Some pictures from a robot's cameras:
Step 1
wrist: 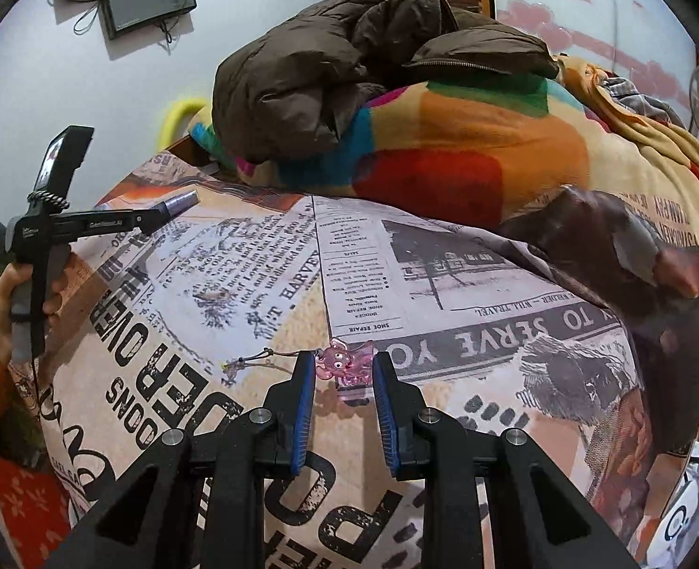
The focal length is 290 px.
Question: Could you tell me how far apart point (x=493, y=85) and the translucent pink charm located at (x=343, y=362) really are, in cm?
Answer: 33.4 cm

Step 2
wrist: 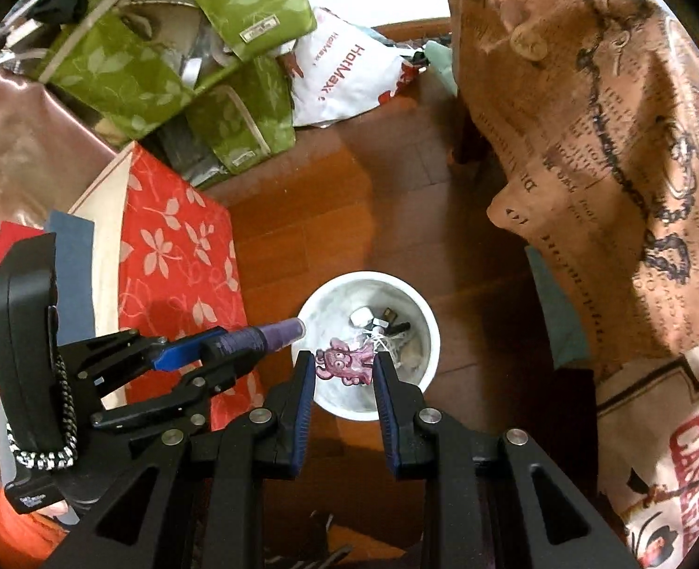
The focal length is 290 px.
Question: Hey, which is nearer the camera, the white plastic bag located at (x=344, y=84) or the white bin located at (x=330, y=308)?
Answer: the white bin

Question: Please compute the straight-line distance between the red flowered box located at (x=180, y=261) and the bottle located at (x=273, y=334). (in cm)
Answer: 31.5 cm

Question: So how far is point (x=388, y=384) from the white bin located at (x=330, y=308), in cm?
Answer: 33.4 cm

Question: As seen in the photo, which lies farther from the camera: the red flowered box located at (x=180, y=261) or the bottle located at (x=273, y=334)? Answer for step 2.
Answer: the red flowered box

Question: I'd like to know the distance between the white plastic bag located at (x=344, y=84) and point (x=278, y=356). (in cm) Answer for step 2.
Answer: 62.3 cm

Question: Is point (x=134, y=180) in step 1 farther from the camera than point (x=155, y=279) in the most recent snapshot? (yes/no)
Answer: yes

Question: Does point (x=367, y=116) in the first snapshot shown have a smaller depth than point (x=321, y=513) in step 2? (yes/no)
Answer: yes

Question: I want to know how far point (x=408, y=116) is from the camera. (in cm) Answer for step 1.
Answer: 26.5 cm

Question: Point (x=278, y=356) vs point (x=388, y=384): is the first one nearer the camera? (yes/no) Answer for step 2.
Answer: no

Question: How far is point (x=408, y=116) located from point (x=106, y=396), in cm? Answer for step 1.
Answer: 38.4 cm

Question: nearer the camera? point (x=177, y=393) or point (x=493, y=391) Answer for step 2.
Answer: point (x=177, y=393)

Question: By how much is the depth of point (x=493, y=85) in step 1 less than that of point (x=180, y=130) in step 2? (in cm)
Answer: 28.2 cm

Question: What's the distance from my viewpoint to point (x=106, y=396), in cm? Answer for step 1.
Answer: 15.1 cm

